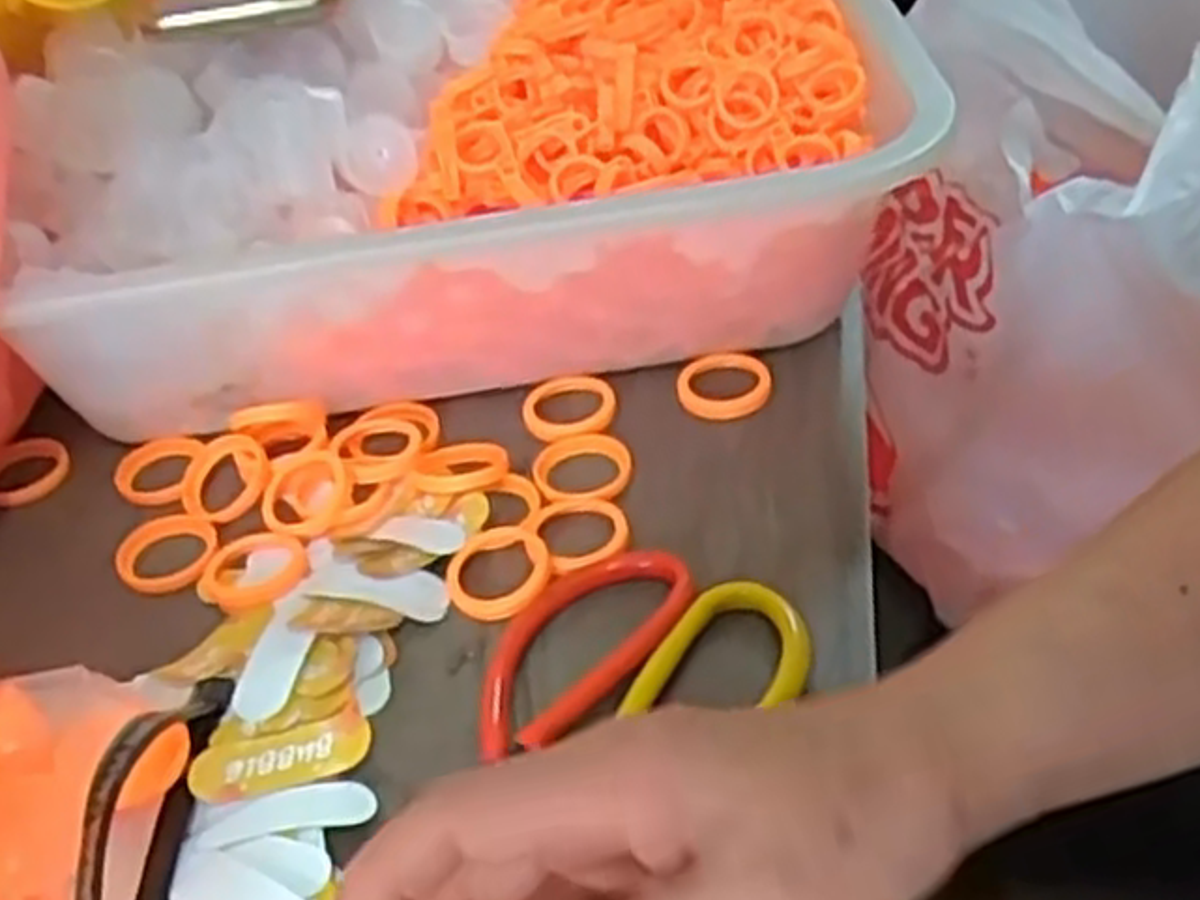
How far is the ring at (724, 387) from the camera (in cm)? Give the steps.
Edges: (675, 387), (772, 387)
Physical span ≈ 3.7 cm
Apparent span = 772 − 675 = 97 px
Focal length ≈ 1300 px
Distance from the camera = focal length × physical span / apparent span = 1300 × 3.7 / 97 = 49.6 cm
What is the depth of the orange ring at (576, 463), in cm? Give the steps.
Edges: (532, 466), (633, 467)
Physical span ≈ 3.6 cm
Apparent span = √((633 − 532)² + (467 − 466)²) = 101 px
Distance from the camera = focal length × physical span / apparent span = 1300 × 3.6 / 101 = 46.3 cm
